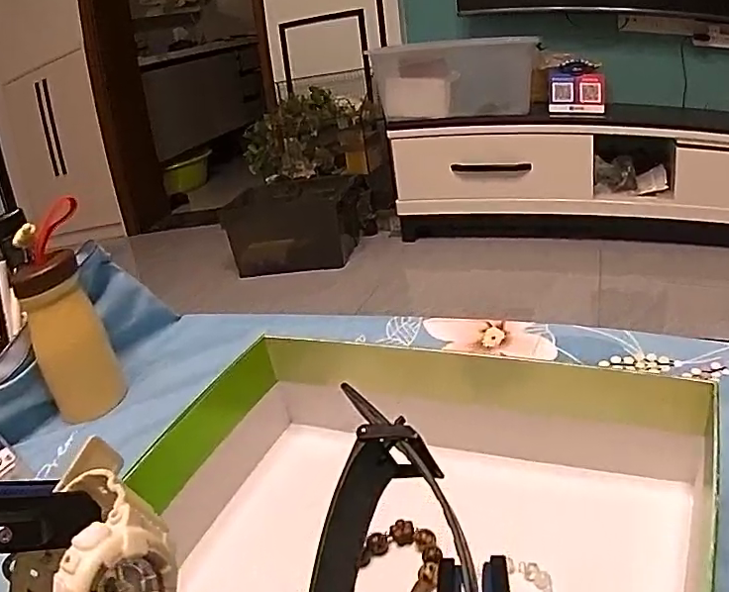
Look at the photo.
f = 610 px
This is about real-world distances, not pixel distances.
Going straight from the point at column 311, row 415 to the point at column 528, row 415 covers fifteen centimetres.
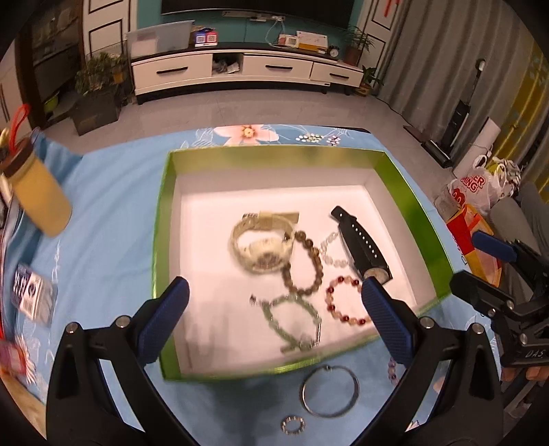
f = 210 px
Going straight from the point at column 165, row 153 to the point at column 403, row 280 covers thirty-nine centimetres.
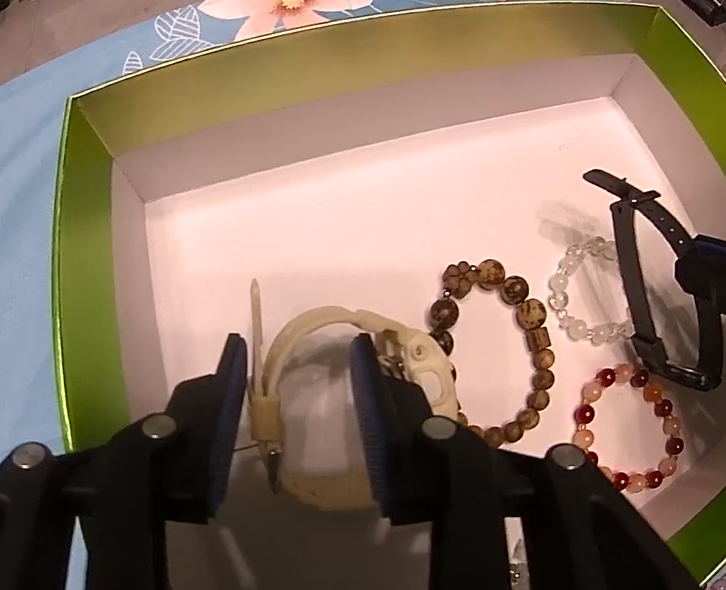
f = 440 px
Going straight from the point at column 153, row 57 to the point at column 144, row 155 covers twelve centimetres.
